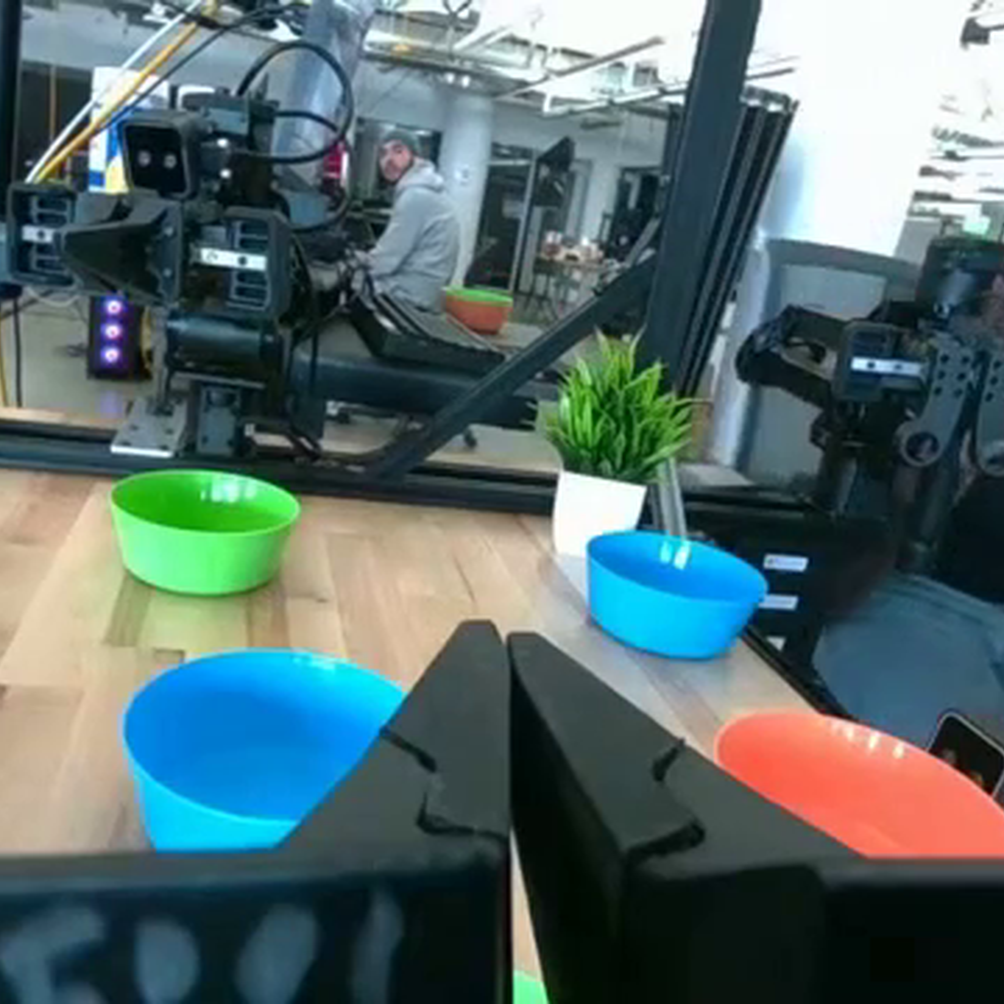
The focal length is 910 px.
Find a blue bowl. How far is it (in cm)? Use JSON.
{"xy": [667, 595], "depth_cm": 66.9}
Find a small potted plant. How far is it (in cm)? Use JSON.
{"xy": [620, 419], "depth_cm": 81.1}
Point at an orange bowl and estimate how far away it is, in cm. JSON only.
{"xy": [854, 782], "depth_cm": 47.9}
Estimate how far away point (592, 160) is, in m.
3.802
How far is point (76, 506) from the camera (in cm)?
73.3
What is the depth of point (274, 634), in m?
0.615
